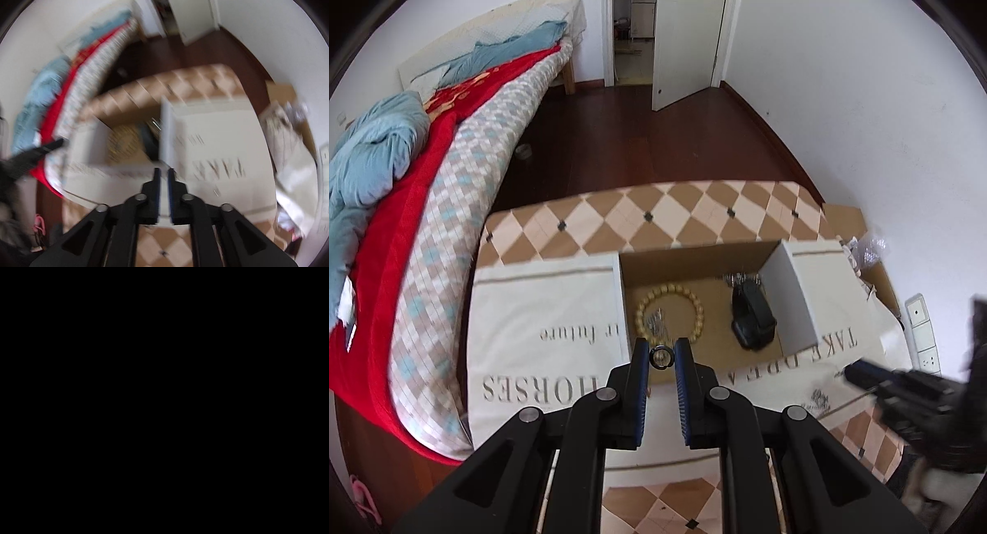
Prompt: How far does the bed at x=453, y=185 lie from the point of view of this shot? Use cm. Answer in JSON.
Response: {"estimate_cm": 34.4}

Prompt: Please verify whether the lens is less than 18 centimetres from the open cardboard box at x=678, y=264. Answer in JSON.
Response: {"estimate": false}

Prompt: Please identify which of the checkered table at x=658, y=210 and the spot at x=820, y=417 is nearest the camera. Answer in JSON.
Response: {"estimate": "spot at x=820, y=417"}

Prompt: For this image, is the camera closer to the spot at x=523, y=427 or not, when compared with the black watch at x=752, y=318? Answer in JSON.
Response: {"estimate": true}

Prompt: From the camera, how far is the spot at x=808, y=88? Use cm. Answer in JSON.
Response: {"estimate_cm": 77.6}

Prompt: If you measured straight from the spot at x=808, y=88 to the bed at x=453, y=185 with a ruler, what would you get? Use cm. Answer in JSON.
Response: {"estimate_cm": 139.4}

